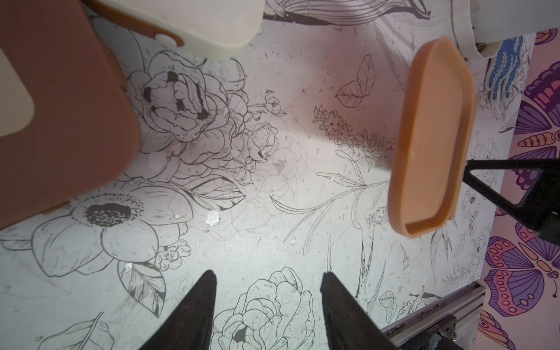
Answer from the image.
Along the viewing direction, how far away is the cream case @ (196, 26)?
Roughly 11.4 centimeters
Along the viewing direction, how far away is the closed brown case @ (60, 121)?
Roughly 9.1 centimeters
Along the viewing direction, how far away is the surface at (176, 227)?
Roughly 14.6 centimeters
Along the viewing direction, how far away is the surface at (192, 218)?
Roughly 15.1 centimeters
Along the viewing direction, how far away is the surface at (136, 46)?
Roughly 12.1 centimeters
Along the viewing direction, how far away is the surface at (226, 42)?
Roughly 12.2 centimeters
